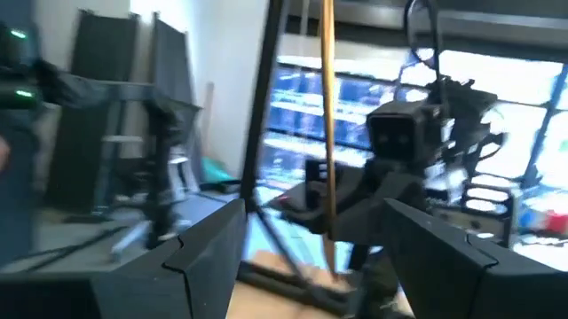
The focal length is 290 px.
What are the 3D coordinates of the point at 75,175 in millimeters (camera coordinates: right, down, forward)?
(-1919, 147, 2563)

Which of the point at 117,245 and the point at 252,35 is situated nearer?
the point at 117,245

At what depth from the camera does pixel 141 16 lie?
264.7 centimetres

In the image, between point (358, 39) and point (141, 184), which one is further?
point (358, 39)

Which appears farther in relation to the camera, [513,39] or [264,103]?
[513,39]

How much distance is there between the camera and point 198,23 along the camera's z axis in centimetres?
362.9

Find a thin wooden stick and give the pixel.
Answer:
[327,116]

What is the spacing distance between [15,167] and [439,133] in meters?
2.49

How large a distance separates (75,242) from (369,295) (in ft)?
7.96

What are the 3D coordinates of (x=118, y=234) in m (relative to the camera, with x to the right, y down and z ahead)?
(-1.442, 0.635, 2.414)

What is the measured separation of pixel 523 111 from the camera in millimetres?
3067

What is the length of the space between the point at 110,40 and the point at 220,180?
195.4 centimetres

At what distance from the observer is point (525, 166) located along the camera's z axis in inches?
123.61

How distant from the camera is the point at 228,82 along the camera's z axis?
374.0 centimetres

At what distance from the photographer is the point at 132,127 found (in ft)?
8.57

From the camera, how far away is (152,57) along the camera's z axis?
8.545ft

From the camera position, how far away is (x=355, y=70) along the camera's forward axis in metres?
3.42

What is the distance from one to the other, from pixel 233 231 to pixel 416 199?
0.563ft
